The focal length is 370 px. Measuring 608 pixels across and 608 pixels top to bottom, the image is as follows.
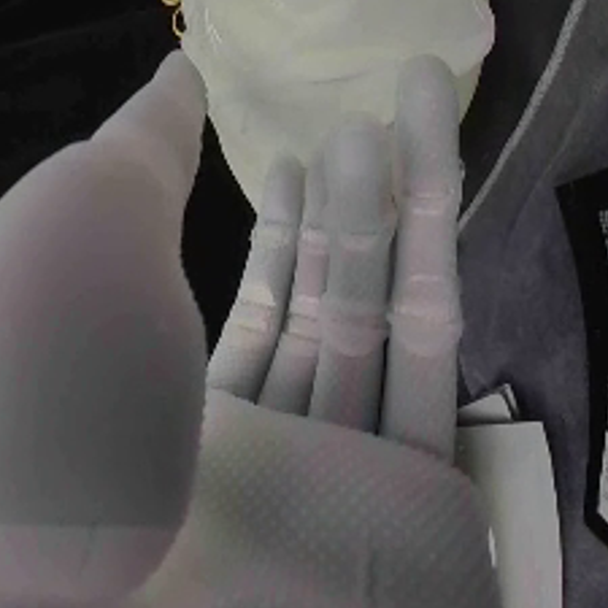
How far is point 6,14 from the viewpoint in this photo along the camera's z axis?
0.71 m

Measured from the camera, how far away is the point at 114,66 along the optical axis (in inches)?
29.70

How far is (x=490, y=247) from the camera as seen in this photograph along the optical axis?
0.710 feet

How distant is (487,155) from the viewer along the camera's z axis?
0.20m

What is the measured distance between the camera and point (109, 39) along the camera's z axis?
2.499ft

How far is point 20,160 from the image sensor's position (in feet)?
2.21

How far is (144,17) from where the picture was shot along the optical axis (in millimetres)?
784

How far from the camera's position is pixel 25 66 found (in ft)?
2.34

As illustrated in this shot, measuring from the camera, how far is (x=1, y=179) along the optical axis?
655 mm
